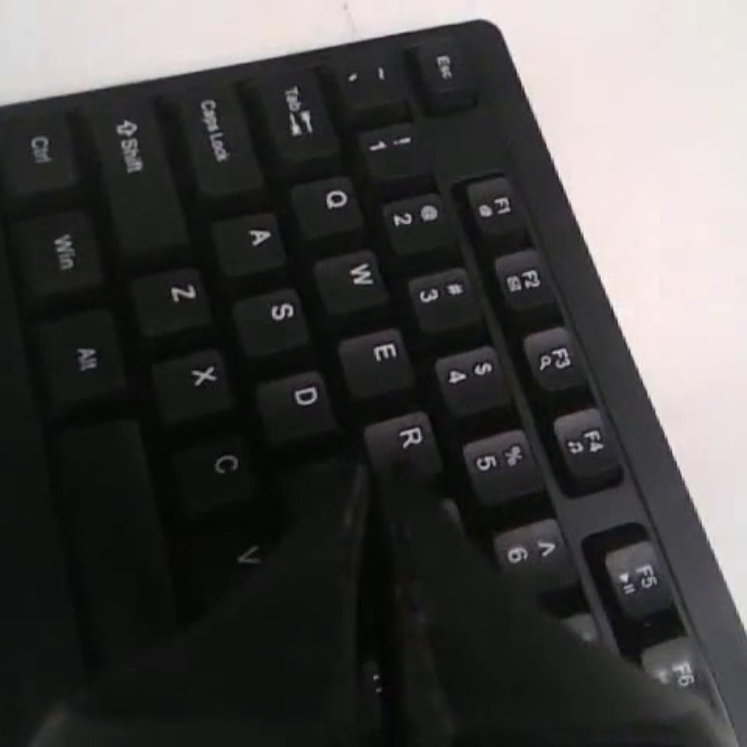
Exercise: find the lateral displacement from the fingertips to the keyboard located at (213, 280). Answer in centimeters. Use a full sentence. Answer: Seen from the wrist camera, the keyboard located at (213, 280) is offset from the fingertips by 3.2 cm to the left.
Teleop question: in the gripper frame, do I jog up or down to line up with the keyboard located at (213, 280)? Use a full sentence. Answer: In the end effector's frame, pointing straight at the keyboard located at (213, 280) requires the gripper to move up.
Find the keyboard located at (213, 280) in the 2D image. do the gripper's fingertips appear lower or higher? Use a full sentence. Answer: The gripper's fingertips are lower in the 2D image.
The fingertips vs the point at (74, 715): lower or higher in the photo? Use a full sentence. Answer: The fingertips are higher in the photo.
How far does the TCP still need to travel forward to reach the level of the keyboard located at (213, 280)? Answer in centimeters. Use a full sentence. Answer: Counting only the direction the gripper points, the keyboard located at (213, 280) is ahead of the jaw tips by 5.9 cm.
